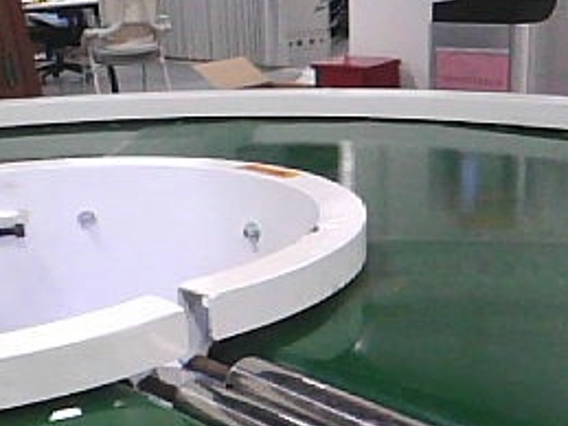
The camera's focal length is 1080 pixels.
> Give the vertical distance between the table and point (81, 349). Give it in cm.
3.2 centimetres.
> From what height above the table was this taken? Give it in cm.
25.2 centimetres.
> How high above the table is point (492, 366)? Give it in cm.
0.0 centimetres.
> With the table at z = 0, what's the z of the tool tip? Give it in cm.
18.3 centimetres.
